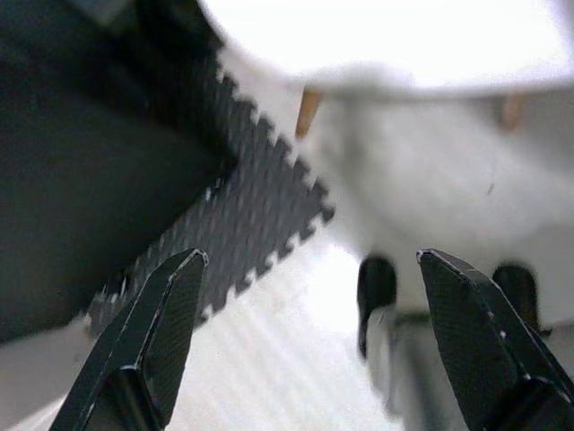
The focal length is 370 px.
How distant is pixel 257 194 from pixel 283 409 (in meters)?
0.397

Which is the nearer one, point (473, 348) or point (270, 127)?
point (473, 348)

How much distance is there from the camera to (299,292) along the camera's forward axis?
0.669m

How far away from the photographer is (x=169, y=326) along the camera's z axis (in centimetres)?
8.1

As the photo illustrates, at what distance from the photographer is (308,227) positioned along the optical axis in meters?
0.666

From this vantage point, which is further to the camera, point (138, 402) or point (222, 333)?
point (222, 333)

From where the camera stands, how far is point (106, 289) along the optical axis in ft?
2.512

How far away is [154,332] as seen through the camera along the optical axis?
7.3 cm

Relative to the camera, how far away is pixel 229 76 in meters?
0.725

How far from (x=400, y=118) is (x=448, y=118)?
3.21 inches

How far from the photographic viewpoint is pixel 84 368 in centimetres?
6.8

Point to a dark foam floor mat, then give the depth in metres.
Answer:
(256, 221), 0.682 metres

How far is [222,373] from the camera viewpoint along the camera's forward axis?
27.09 inches

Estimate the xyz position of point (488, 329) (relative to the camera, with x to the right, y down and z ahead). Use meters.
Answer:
(0.042, 0.024, 0.077)

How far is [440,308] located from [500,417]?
1.24 inches

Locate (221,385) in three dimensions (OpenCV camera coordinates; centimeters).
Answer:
(-13.0, 32.2, 68.8)
